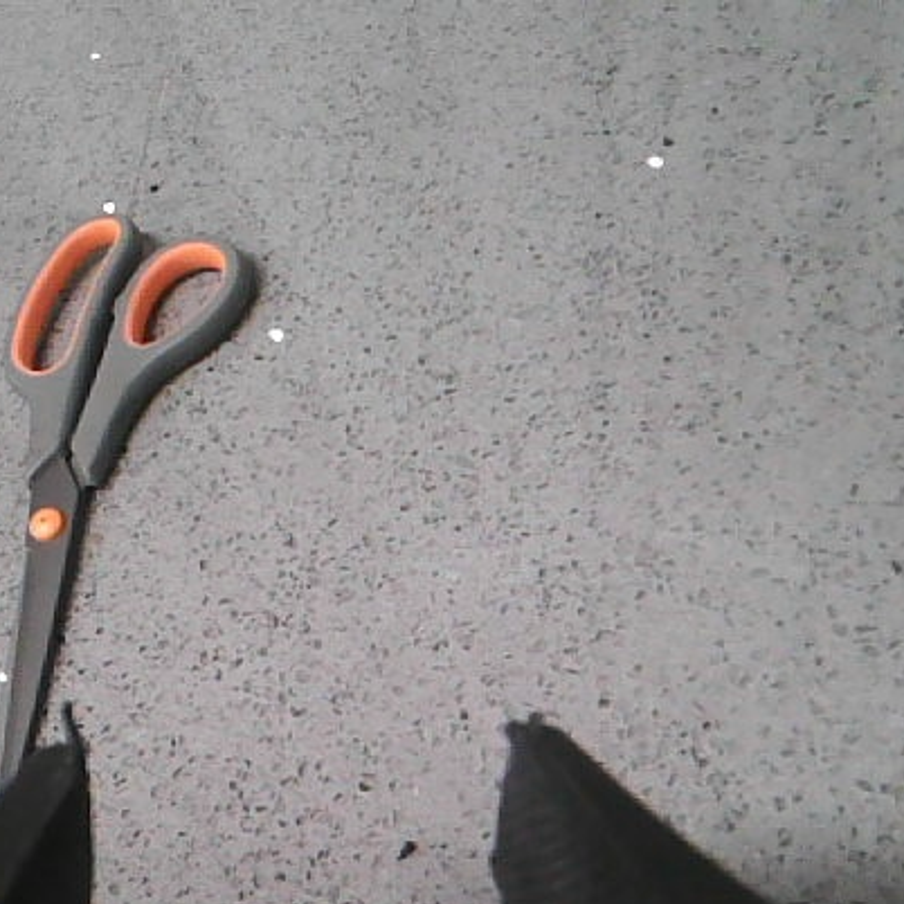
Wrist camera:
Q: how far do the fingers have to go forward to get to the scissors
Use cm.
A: 22.7 centimetres
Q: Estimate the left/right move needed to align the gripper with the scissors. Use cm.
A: 5.9 centimetres to the left
